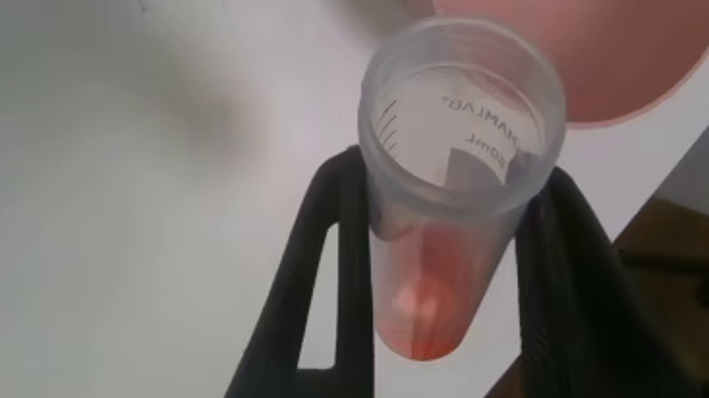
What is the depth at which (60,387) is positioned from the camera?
0.284 meters

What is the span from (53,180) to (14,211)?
0.063ft

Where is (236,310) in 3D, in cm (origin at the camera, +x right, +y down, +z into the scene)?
(-5.5, 5.3, 30.0)

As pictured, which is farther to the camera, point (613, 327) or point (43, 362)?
point (43, 362)

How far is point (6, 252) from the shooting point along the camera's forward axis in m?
0.262

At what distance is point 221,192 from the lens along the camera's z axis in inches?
11.13

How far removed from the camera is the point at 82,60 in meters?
0.252

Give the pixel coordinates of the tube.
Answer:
(451, 186)

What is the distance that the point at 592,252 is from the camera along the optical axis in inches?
3.68

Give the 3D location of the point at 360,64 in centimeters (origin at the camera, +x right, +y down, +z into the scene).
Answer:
(0.3, -6.1, 28.6)

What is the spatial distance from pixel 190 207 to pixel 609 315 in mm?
224

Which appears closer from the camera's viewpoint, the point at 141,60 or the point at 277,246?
the point at 141,60

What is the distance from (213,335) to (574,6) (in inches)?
9.05

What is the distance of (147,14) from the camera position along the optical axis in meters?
0.254

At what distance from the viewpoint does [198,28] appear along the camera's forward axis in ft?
0.858

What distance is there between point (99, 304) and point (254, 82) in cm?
11.8

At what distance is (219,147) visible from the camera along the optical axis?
0.277 metres

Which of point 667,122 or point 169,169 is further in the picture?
point 667,122
